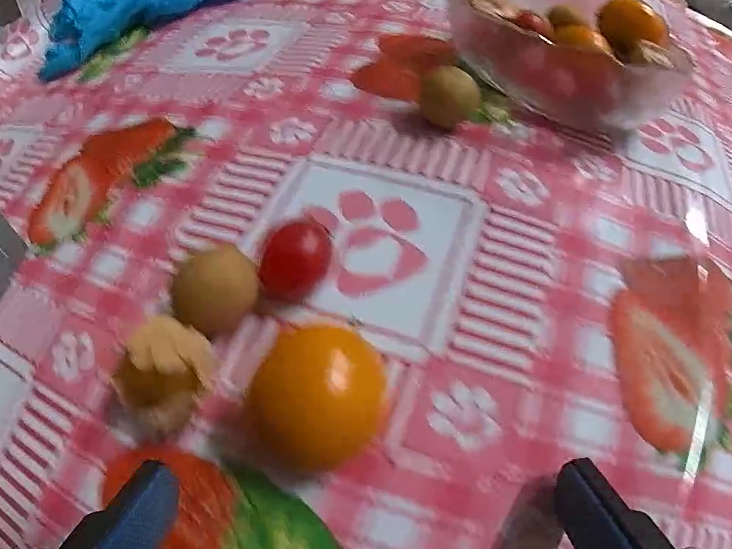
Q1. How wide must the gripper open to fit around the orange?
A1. 3.2 cm.

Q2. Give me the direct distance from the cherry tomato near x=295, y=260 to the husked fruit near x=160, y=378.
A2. 5.0 cm.

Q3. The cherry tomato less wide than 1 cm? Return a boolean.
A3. False

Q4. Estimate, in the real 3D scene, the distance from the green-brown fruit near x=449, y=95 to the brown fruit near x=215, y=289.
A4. 11.8 cm.

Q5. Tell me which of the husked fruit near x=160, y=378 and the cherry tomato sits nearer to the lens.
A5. The husked fruit.

